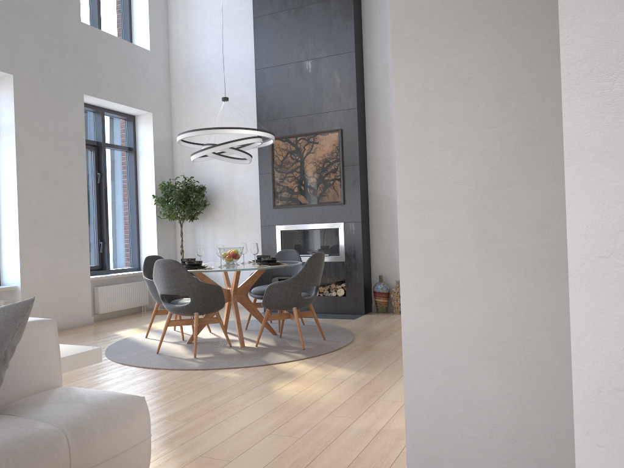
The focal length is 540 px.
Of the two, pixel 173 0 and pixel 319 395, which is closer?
pixel 319 395

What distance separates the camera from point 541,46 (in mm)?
1942

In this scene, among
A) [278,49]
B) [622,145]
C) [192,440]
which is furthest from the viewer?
[278,49]

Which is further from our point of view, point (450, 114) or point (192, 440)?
point (192, 440)

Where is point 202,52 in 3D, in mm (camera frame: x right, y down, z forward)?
(-1704, -2808, 8371)

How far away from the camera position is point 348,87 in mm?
7024

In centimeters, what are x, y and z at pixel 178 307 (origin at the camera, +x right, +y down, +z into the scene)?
(-120, 66, 488)

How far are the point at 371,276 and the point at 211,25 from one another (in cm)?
455

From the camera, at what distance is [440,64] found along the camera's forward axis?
2.09m

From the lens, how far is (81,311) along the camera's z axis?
6.90m

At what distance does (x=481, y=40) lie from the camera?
2028 mm

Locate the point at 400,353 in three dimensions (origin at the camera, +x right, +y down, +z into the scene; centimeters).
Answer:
(77, 104, 471)

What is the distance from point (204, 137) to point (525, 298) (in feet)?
23.2

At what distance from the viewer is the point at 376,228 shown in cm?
722

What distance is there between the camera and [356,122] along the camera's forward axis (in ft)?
22.9

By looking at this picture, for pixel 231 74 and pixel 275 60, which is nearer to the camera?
pixel 275 60

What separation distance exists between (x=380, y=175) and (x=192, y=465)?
5.23 metres

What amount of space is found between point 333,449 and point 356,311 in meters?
4.39

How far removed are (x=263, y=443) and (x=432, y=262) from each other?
137 cm

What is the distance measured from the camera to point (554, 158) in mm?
1931

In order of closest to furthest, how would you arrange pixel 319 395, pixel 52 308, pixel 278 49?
pixel 319 395, pixel 52 308, pixel 278 49

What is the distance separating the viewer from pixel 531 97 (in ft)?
6.43

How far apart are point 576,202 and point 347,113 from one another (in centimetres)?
646
